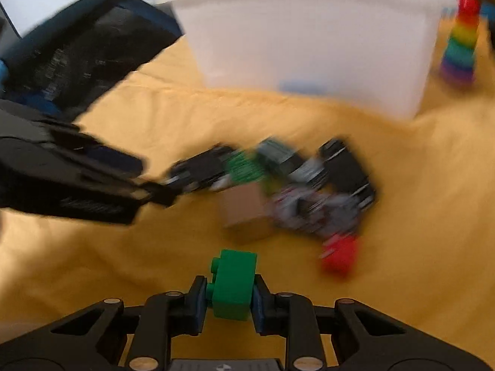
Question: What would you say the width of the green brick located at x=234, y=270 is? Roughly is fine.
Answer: 2 cm.

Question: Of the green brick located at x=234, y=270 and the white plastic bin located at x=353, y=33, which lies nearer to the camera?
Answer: The green brick.

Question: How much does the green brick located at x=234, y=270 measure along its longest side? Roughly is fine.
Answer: 3 cm.

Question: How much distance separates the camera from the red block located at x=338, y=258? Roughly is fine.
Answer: 16 cm.

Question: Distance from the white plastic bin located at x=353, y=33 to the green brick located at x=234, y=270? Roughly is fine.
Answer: 20 cm.

